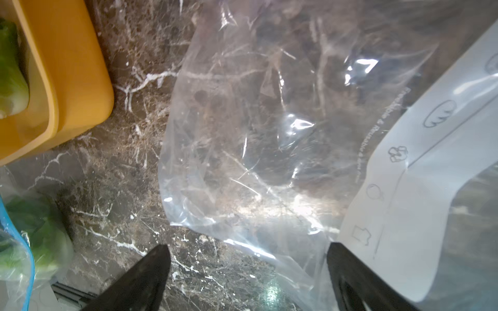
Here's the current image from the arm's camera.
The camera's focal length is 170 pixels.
Does the ray from the fingers go within 4 centimetres of the bag at <299, 81>? Answer: nope
how much left or right till im lined up with the yellow tray at <63, 65>
[centimeters] Answer: left by 19.0
Given the gripper's current pointing direction, how far ahead of the fingertips is the bag at <299, 81>? [centimeters] Just the number. Answer: 9.4
What forward advance puts the fingertips level with the yellow tray at <63, 65>? [centimeters] Just the number. Answer: 13.1
Looking at the wrist camera feed, what's the up/down separation between the yellow tray at <63, 65> and the gripper's pointing line? [centimeters] Answer: up by 8.4
